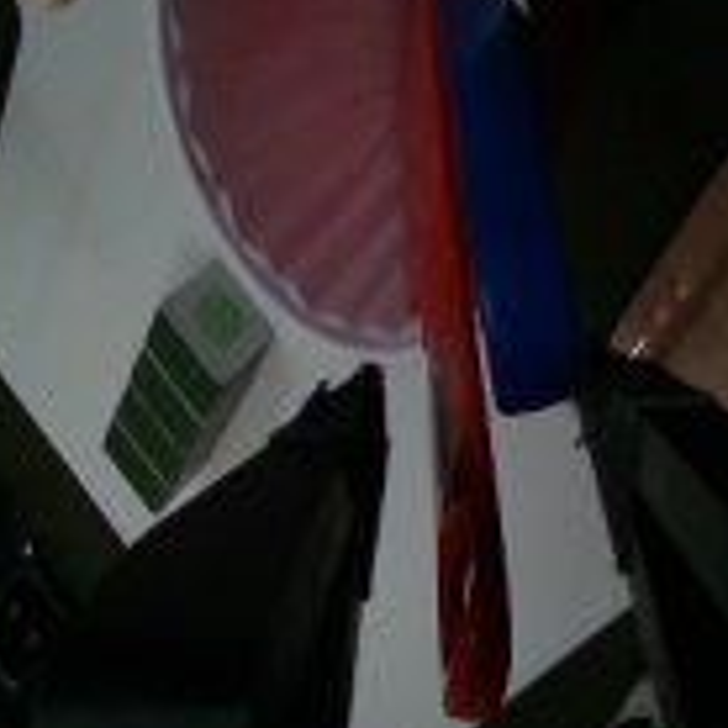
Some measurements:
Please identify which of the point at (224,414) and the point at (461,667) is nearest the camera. point at (461,667)
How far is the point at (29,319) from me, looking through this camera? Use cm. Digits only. 48.6
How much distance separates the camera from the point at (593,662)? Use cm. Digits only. 34.5
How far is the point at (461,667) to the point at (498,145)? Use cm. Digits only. 6.1
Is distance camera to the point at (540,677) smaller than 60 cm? yes
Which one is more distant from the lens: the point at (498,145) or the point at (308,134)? point at (308,134)
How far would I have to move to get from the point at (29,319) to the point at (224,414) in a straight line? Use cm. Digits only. 15.8
